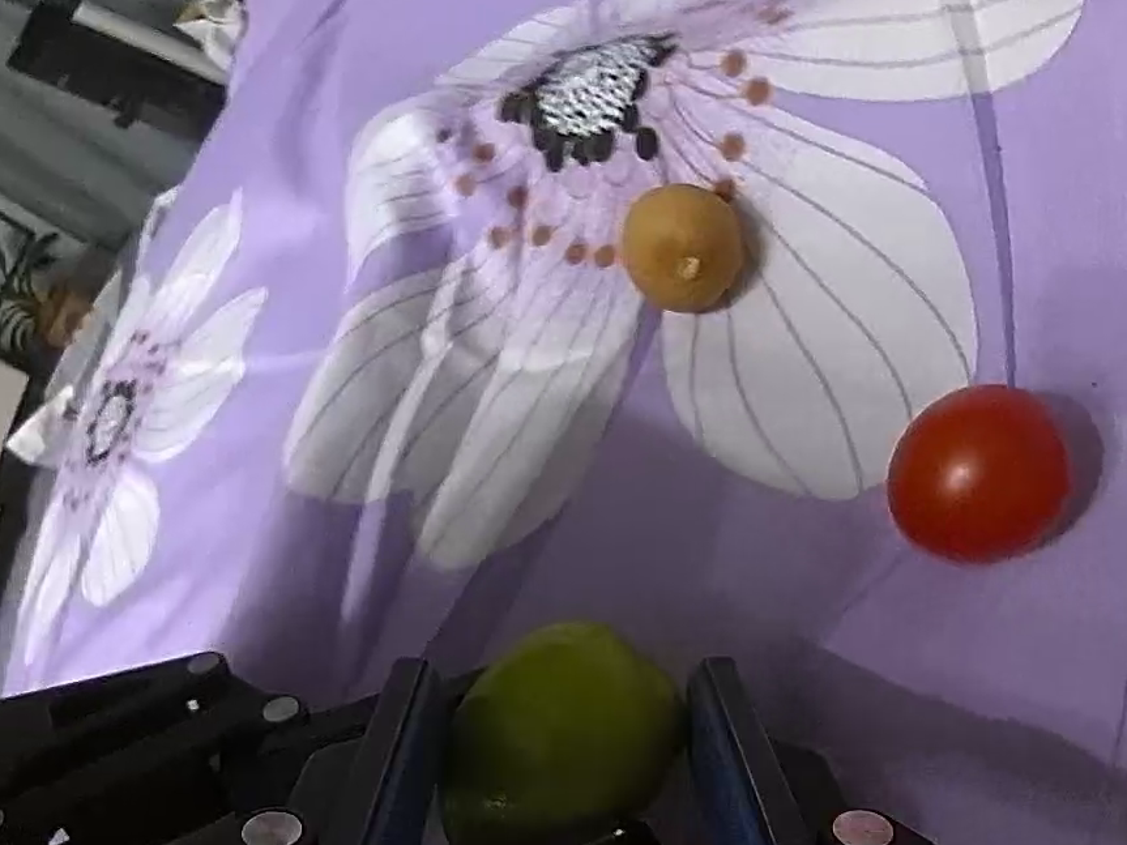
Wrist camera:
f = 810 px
Query: For my lab report, what is the width of the small yellow-brown oval fruit near x=682, y=239?
Result: 26 mm
Query: How far is the green fruit near x=572, y=729 from me, looking through this camera?
Result: 108 mm
Query: distance from the green fruit near x=572, y=729 to the small yellow-brown oval fruit near x=682, y=239?
Result: 100 mm
